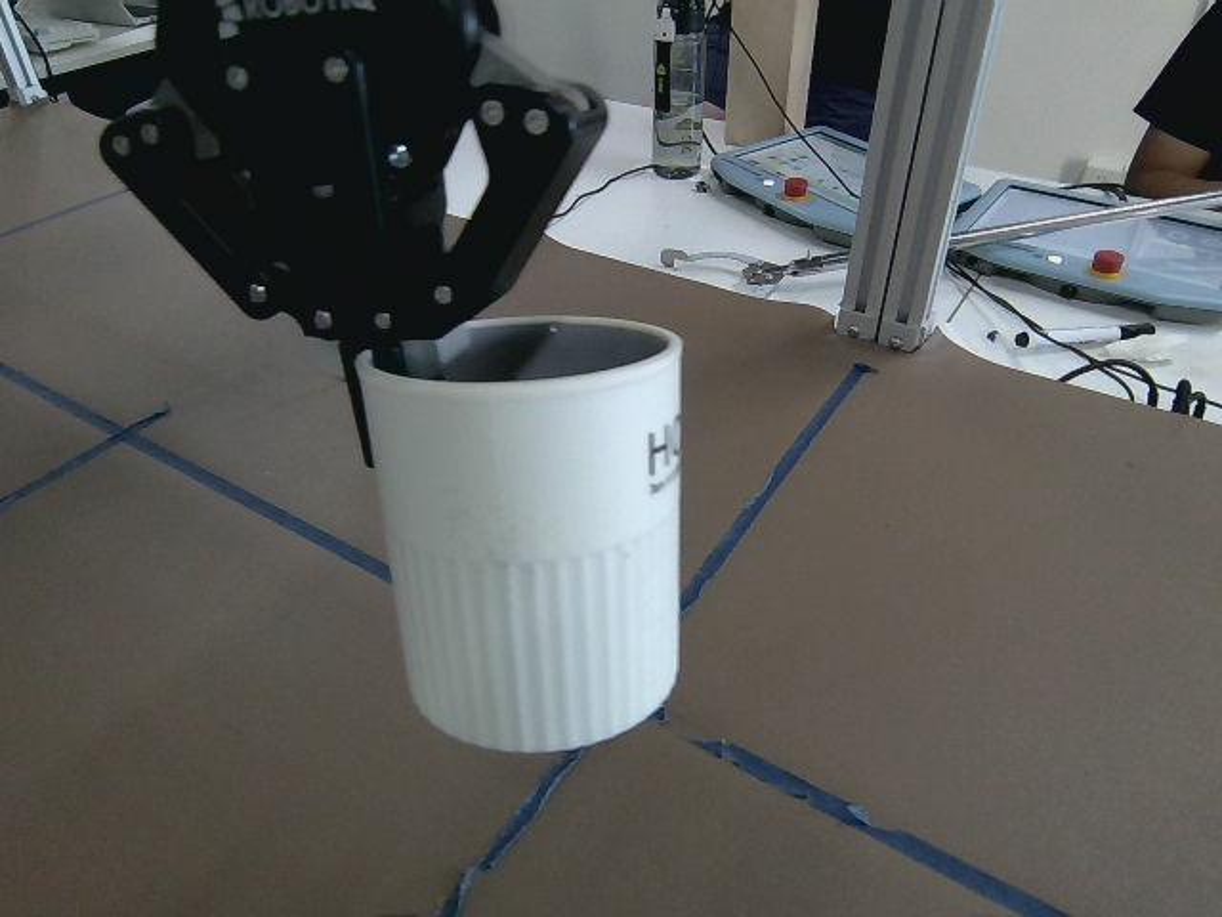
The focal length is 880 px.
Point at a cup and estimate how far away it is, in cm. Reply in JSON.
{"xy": [524, 440], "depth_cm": 19.0}
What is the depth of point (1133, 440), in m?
0.58
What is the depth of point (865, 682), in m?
0.43
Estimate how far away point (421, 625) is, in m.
0.22
